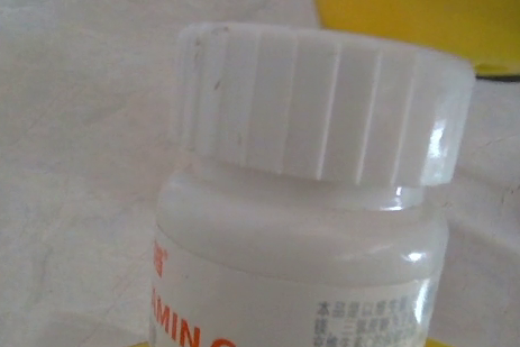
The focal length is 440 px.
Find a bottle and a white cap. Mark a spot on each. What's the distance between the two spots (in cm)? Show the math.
Bottle: pixel (301, 238), depth ~ 5.4 cm
White cap: pixel (329, 106), depth ~ 4.8 cm
Gap across the image ~ 1.5 cm
Depth gap = 5.4 - 4.8 = 0.6 cm
Straight-line distance = sqrt(gap across the image**2 + depth gap**2) = sqrt(1.5**2 + 0.6**2) = 1.6 cm
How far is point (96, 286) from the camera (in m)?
0.314
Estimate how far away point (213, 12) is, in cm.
48.7
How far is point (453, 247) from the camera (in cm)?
39.3
